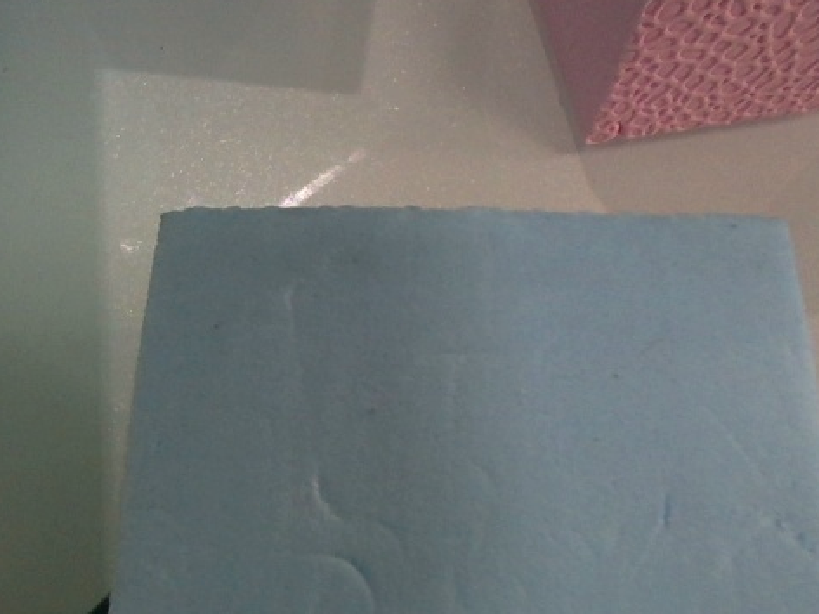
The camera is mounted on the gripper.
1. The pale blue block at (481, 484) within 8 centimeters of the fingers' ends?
yes
